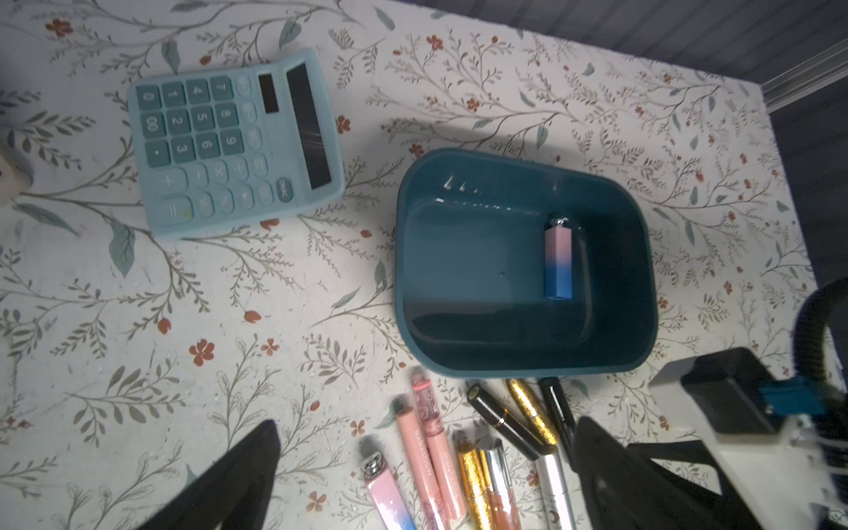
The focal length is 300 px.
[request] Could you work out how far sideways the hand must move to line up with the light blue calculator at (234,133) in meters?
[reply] 0.146m left
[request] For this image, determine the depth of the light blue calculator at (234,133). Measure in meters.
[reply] 0.229m
